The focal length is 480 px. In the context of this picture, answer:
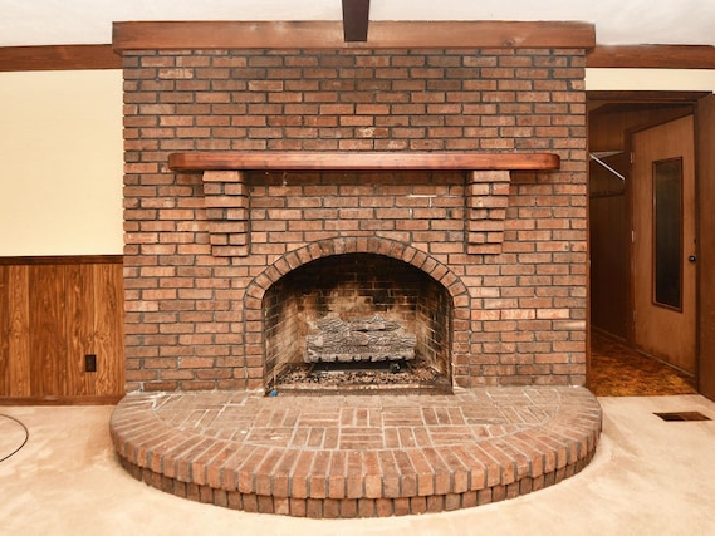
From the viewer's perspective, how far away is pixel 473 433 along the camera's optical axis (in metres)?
2.32

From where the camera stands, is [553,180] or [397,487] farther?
[553,180]

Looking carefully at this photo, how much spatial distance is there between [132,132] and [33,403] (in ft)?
6.45

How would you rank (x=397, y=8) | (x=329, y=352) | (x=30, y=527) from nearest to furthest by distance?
(x=30, y=527)
(x=397, y=8)
(x=329, y=352)

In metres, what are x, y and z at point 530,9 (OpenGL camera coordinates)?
(0.97, 1.44, -2.65)

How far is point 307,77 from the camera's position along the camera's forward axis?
9.25 ft

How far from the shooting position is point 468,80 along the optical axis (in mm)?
2833

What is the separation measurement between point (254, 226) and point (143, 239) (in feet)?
2.21

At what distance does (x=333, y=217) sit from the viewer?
285cm

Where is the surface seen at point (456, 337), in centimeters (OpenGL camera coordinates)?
(61, -42, -290)

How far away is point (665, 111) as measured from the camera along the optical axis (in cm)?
393

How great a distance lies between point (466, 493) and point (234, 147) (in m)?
2.21

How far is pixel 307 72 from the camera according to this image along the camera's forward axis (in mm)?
2820

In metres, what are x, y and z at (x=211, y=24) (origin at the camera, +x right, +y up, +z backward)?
(-0.84, 1.41, -2.79)

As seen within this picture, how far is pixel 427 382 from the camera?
3016mm

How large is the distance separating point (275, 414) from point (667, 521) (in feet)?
6.02

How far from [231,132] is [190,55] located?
0.52m

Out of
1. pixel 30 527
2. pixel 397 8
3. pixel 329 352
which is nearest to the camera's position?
pixel 30 527

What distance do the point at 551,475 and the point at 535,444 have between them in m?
0.15

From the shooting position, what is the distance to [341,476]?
6.50 ft

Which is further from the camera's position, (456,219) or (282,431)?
(456,219)

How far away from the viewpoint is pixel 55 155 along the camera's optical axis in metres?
3.16
